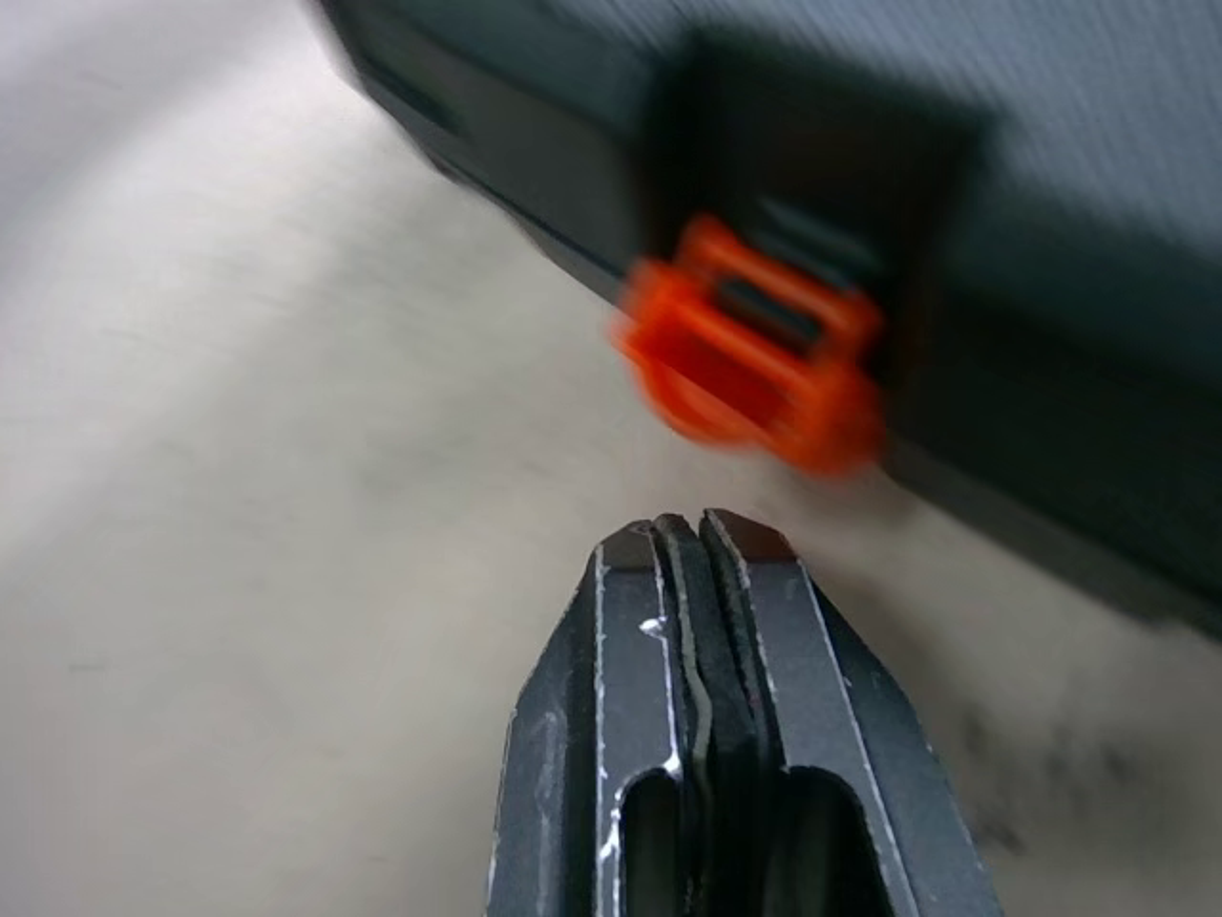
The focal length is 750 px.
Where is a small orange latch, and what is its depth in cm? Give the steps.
Position in the image: (715, 377)
Edge pixels: (715, 441), (799, 274)
Apparent size = √((799 - 715)² + (441 - 274)²) = 187 px
Actual size ≈ 2.2 cm
Depth = focal length × actual size / apparent size = 750 × 2.2 / 187 = 8.8 cm
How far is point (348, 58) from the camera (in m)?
0.133
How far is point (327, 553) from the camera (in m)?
0.133
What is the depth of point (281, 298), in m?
0.157
